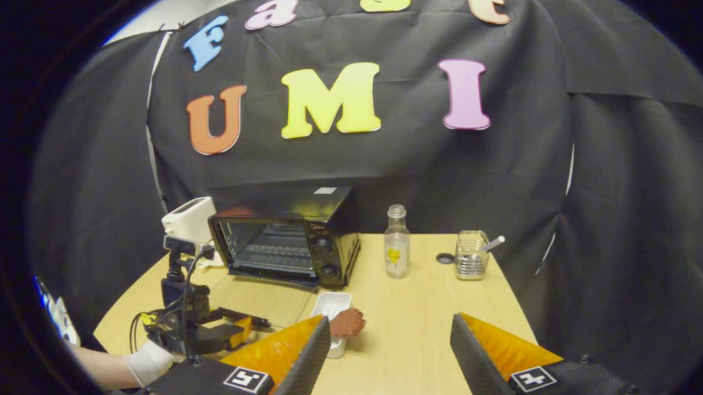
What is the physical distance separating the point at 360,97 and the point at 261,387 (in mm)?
817

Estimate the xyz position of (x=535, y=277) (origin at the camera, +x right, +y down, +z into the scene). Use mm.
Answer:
(785, 368, 766)

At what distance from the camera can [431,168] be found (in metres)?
0.753

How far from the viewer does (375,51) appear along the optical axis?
67.7cm

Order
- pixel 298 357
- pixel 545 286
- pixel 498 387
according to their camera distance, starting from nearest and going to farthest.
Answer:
pixel 498 387
pixel 298 357
pixel 545 286

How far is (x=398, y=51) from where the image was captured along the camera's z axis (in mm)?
660

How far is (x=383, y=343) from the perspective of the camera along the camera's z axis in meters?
0.337

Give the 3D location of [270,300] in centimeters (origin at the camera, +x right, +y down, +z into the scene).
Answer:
(-19.3, 25.5, 48.3)

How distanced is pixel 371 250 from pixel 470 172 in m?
0.433

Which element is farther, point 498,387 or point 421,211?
point 421,211

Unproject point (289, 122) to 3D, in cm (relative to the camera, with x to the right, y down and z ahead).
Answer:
(-22.2, -30.1, 80.6)

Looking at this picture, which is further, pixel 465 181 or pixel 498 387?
pixel 465 181

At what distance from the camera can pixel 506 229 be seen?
0.750 m

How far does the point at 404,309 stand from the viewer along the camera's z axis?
419 mm

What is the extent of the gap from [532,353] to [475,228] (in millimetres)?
799

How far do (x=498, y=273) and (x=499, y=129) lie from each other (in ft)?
1.708

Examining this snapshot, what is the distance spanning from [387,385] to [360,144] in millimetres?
734

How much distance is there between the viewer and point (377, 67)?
69.4 centimetres

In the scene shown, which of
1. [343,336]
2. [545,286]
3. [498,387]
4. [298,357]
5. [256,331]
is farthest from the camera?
[545,286]

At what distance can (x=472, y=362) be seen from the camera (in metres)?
0.078

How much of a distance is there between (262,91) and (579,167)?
1162mm

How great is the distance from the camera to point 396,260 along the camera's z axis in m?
0.513

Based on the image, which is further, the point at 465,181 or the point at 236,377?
the point at 465,181
